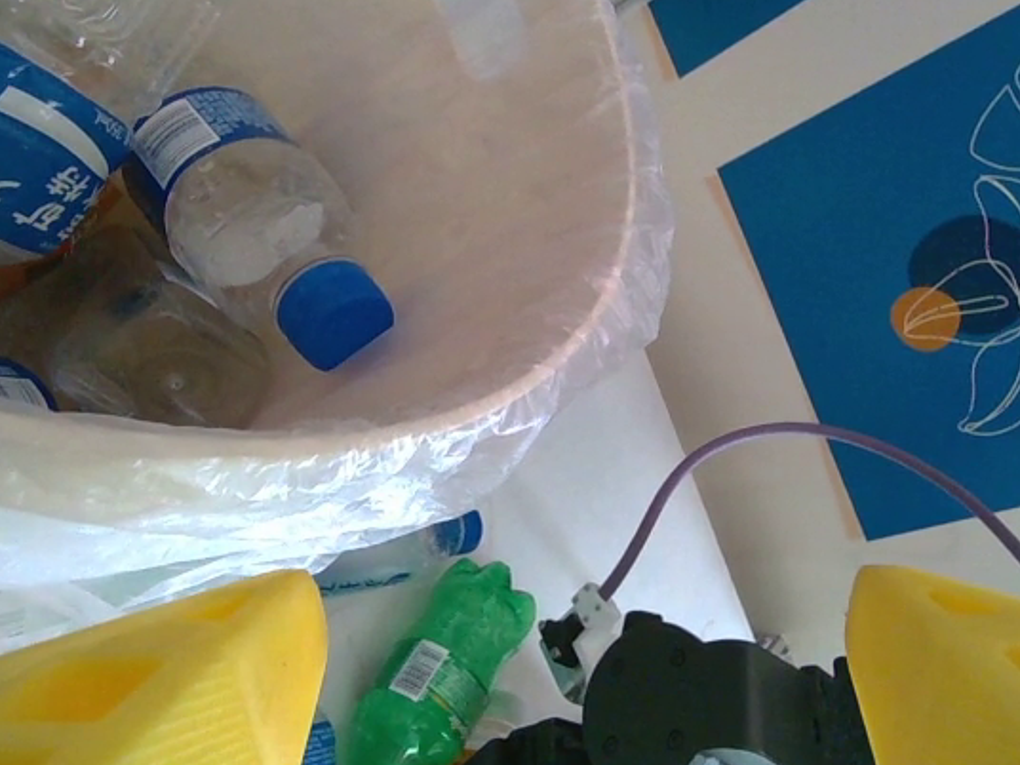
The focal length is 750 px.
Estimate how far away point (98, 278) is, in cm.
25.6
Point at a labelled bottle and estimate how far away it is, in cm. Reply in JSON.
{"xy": [252, 214], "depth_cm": 23.4}
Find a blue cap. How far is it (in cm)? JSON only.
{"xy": [332, 311], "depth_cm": 21.6}
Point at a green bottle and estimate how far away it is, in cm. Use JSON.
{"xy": [421, 710], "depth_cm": 37.5}
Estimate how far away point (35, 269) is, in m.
0.26
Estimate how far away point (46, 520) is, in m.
0.08
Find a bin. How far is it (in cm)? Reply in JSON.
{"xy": [421, 19], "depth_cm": 26.4}
